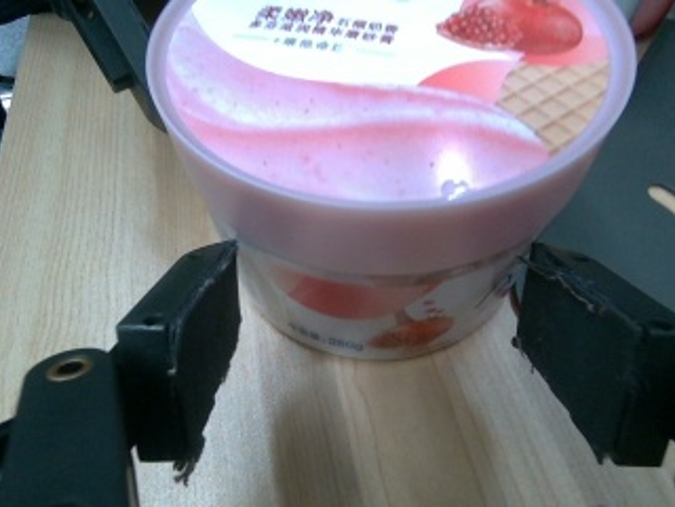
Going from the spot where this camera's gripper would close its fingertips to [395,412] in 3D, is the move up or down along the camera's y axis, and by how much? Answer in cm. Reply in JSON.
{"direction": "down", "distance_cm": 3.3}

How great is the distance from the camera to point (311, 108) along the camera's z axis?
0.078 meters

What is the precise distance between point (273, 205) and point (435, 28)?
50mm

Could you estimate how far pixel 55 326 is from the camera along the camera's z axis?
5.42 inches

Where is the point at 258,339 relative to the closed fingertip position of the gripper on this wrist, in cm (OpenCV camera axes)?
(-3.1, 1.6, 2.1)

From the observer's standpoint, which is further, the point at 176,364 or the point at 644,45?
the point at 644,45

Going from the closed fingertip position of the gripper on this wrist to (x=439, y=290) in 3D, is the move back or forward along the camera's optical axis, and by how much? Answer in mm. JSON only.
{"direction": "back", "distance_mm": 30}

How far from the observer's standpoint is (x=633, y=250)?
14.3 cm

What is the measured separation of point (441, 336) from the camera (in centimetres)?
11.8

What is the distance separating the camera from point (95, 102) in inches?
7.61

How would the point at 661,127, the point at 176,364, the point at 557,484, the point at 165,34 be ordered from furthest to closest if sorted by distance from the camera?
the point at 661,127 → the point at 557,484 → the point at 165,34 → the point at 176,364

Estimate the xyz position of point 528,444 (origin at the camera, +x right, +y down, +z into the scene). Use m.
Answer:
(0.048, 0.048, 0.115)

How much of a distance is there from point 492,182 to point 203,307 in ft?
0.160

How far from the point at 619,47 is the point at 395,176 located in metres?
0.051

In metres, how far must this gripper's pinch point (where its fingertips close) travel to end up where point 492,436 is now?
0.050

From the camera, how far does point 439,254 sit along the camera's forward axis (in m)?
0.073

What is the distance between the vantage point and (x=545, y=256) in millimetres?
89

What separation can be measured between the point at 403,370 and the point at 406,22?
0.086m

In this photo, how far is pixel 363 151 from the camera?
0.238ft

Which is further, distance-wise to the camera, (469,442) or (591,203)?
(591,203)

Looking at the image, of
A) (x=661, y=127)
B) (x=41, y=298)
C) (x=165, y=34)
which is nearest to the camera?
(x=165, y=34)

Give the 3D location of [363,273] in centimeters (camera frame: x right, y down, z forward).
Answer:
(0.4, 0.3, 7.7)

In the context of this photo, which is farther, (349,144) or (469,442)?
(469,442)

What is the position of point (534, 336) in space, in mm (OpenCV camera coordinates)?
(39, 17, 91)

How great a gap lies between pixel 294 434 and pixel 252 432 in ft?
0.037

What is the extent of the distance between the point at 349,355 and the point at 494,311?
43 millimetres

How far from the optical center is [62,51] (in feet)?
0.703
